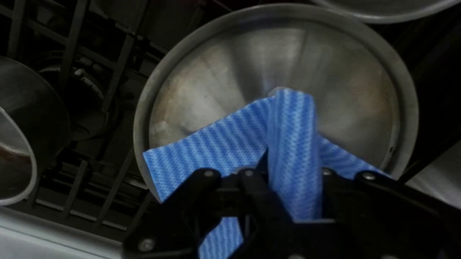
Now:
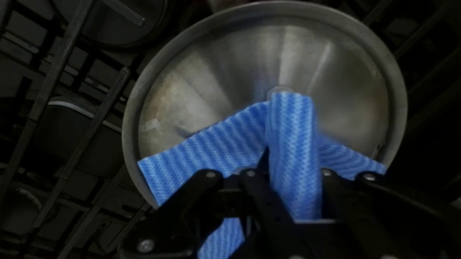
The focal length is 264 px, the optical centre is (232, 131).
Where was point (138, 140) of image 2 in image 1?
moved
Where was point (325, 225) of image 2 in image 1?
on the gripper
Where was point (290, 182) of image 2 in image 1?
moved
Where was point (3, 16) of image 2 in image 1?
out of view
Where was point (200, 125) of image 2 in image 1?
moved
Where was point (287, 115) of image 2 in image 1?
moved
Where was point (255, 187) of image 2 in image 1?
on the gripper
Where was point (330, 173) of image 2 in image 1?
on the gripper
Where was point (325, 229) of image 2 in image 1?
on the gripper
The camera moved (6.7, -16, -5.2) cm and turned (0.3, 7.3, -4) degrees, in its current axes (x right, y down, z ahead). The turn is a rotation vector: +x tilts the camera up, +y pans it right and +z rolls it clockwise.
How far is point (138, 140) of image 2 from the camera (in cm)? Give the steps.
Match in image 1: it moved, so can't triangulate
Estimated depth ≈ 18.0 cm
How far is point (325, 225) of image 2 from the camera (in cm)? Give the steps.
Match in image 1: it moves with the camera, so can't triangulate
Estimated depth ≈ 9.5 cm
